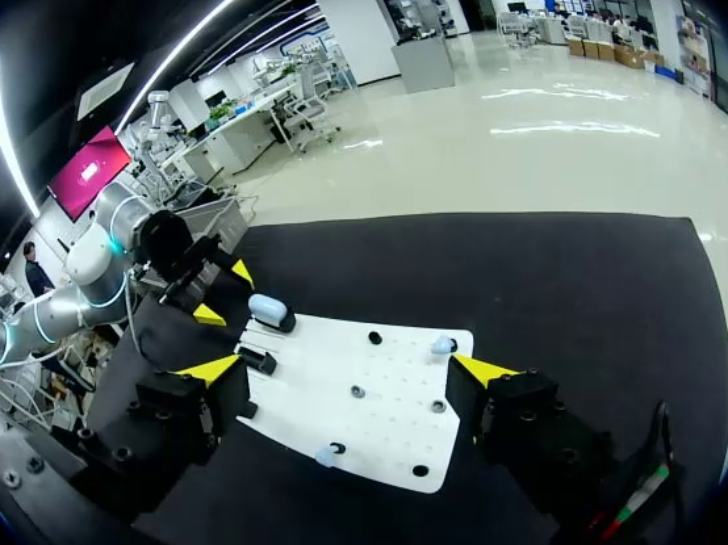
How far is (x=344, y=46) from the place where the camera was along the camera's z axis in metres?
3.792

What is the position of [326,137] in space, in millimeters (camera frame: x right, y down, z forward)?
(-439, -1611, 3017)

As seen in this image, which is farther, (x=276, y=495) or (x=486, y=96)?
(x=486, y=96)

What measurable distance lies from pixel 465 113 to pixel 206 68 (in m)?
5.622

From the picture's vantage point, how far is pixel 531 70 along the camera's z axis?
2.699 metres

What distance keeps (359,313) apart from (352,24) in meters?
5.363

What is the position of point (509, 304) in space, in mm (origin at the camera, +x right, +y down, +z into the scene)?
(152, 34, 262)

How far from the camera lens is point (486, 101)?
2355 millimetres

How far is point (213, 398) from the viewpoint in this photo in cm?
7.2

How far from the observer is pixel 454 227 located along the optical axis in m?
0.358

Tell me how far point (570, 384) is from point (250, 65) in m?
6.766

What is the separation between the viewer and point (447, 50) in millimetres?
2868

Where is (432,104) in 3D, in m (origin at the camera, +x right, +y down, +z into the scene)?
(0.823, -1.960, 2.757)

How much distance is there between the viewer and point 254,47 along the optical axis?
423.4 cm

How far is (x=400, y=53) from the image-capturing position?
284.0cm

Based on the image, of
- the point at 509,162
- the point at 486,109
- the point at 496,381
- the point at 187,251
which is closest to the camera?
the point at 496,381

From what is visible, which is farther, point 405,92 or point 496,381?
point 405,92

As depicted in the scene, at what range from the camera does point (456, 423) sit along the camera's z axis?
20.6 centimetres

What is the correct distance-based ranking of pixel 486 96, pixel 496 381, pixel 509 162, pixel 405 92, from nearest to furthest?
pixel 496 381, pixel 509 162, pixel 486 96, pixel 405 92

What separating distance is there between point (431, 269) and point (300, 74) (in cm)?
328.2

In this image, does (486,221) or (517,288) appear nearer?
(517,288)

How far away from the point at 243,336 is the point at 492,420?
1.180ft

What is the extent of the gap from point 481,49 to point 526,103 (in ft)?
10.963
